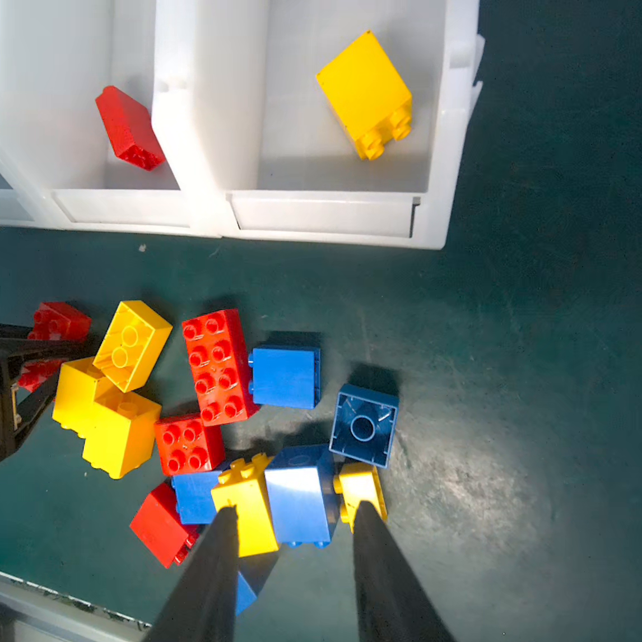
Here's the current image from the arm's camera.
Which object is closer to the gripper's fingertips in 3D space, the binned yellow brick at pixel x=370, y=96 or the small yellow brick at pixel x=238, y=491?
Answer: The small yellow brick.
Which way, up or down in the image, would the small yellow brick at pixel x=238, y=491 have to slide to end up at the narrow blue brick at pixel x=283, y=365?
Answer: Up.
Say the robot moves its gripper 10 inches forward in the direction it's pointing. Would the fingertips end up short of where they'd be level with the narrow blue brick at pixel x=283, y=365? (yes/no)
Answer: No.
